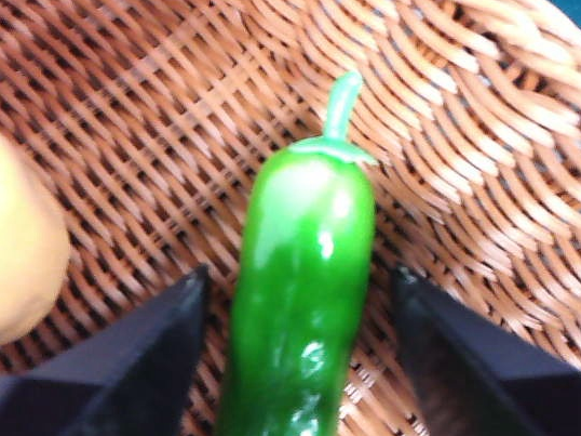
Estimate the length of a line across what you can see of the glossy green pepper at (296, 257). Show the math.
Physical size: about 3.1 cm
Edges: (241, 249), (368, 268)
Size in pixels = sqrt((368 - 241)^2 + (268 - 249)^2) = 128 px
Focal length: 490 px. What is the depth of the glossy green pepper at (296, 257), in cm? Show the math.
Distance from the camera = focal length * physical size / size in pixels = 490 * 3.1 / 128 = 11.9 cm
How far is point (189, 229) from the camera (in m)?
0.144
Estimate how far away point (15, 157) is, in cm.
11.5
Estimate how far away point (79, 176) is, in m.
0.146
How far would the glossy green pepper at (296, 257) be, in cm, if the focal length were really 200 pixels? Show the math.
Distance from the camera = focal length * physical size / size in pixels = 200 * 3.1 / 128 = 4.8 cm
